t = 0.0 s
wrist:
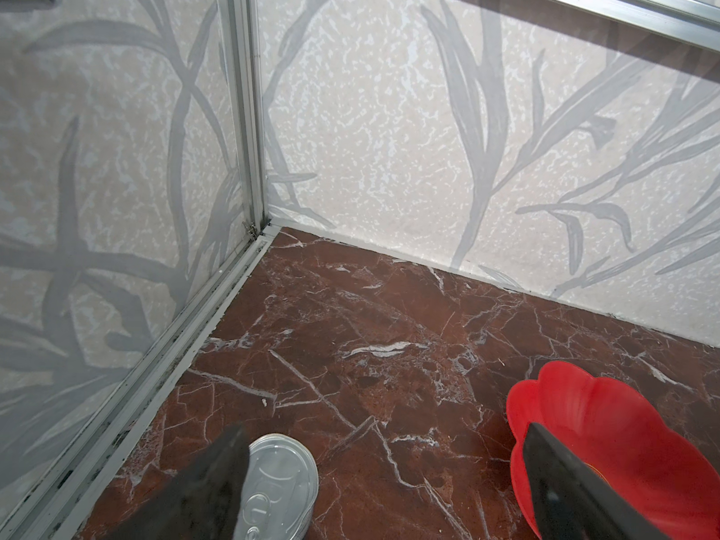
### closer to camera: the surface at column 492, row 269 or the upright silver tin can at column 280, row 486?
the upright silver tin can at column 280, row 486

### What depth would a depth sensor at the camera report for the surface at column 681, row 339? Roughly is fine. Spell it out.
five hundred sixteen millimetres

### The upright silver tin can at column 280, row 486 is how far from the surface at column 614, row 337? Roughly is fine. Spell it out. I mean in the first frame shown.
five hundred seventy millimetres

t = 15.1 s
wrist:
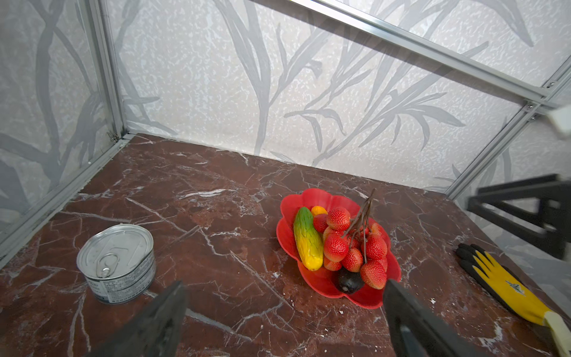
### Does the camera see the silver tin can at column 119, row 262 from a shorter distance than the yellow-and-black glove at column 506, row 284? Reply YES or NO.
YES

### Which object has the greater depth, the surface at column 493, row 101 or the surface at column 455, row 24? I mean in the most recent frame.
the surface at column 493, row 101

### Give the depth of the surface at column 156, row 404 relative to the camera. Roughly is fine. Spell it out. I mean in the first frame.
three hundred thirty-seven millimetres

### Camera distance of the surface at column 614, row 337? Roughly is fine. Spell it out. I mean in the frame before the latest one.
four hundred ninety-six millimetres

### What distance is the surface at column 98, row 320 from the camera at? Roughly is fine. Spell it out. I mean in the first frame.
three hundred forty-six millimetres

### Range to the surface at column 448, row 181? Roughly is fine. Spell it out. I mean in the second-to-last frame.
four hundred eighty-seven millimetres

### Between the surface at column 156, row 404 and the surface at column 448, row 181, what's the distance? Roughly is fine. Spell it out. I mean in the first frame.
four hundred seventy-two millimetres

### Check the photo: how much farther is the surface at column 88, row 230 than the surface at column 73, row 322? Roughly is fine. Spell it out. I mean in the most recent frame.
eighty-five millimetres

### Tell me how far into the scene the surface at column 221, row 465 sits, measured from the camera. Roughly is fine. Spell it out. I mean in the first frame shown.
eighty-four millimetres

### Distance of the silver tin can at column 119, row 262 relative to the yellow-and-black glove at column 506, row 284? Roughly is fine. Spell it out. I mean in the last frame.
seven hundred fifty-six millimetres

